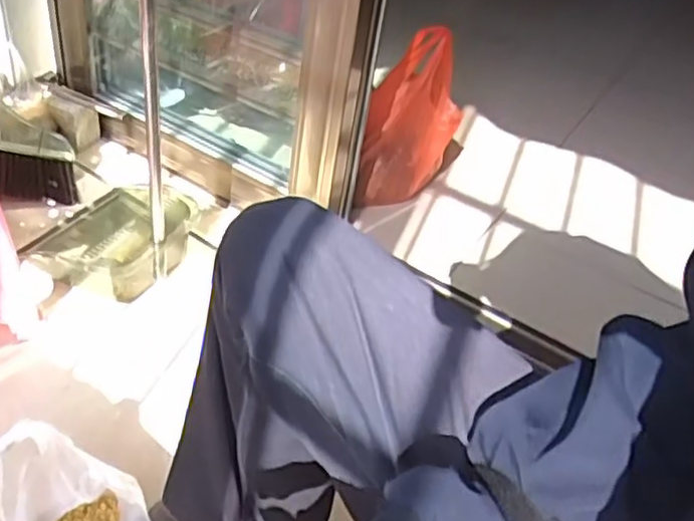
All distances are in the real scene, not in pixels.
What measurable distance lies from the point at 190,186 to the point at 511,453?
103.4 cm

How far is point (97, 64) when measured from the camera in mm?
1387

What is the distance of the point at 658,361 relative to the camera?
0.421m

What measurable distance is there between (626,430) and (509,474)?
62 mm

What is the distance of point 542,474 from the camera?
383 mm

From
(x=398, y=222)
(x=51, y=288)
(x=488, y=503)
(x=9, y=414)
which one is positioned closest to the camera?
(x=488, y=503)

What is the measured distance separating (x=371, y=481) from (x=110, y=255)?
0.737 meters

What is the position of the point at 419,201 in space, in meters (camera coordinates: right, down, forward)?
(0.136, -0.119, 1.387)

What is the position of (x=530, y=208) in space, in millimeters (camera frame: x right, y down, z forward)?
(405, -123, 1641)

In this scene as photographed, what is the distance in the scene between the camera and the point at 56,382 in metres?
0.947

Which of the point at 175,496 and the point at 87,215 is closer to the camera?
the point at 175,496

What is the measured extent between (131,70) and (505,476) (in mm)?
1275

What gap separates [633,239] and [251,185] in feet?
2.718

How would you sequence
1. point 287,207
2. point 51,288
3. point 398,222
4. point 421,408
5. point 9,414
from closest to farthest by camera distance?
point 421,408 → point 287,207 → point 9,414 → point 51,288 → point 398,222

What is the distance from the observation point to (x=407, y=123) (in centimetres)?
126.1

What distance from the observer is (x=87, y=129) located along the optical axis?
133.2 centimetres

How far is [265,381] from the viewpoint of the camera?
525 mm

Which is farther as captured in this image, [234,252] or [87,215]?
[87,215]

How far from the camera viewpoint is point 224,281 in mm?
513

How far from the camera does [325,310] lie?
495 millimetres

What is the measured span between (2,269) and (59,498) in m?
0.347

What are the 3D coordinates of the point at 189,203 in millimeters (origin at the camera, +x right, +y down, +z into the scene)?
(-276, -100, 1181)
